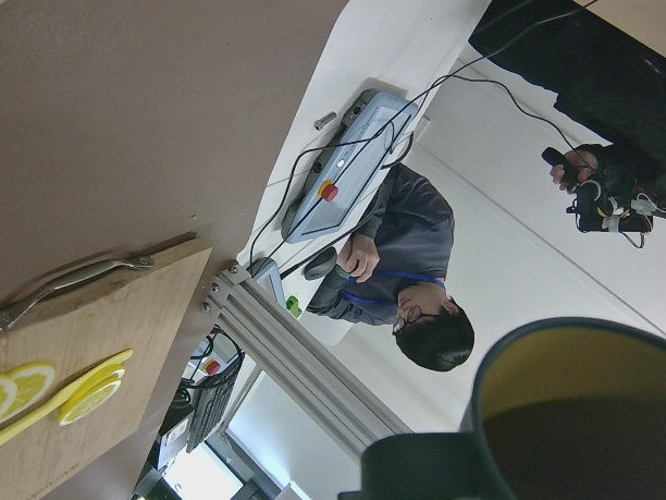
Which is farther from the spot the photo was taken from, the point at [617, 228] or the point at [317, 55]?

the point at [617, 228]

Estimate the depth separation of the point at [658, 112] relative to the point at [255, 242].

23.5 centimeters

Along the viewing direction, how far away is the point at [272, 353]?

50.9 centimeters

How far does the point at [516, 419] lie from the point of view of this shot?

17.8 centimeters

distance from camera to the point at [604, 155]?

115.0 centimeters

How far is the point at [317, 55] to the point at [516, 419]?

31.3 centimeters

